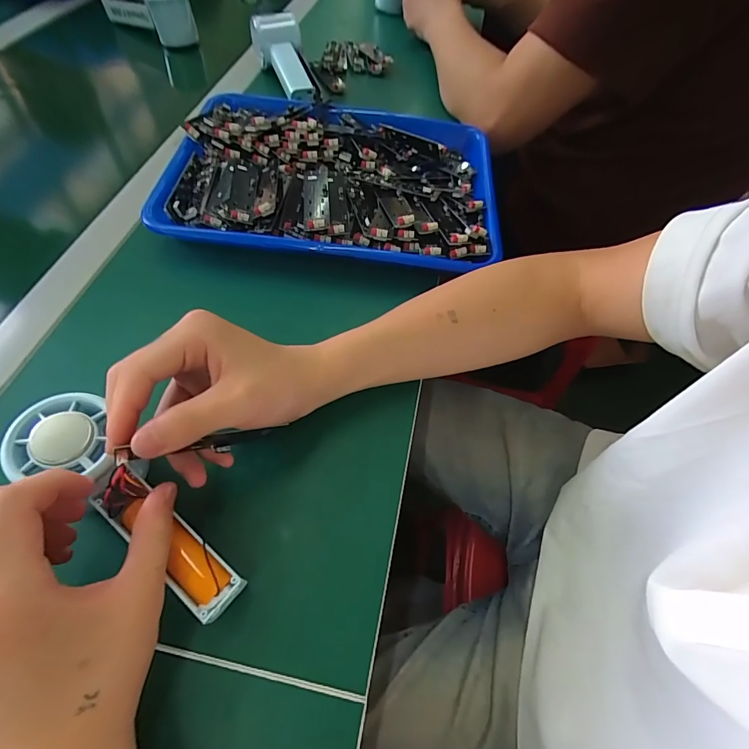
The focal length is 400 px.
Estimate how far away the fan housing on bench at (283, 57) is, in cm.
53.6
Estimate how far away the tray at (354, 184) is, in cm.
42.3
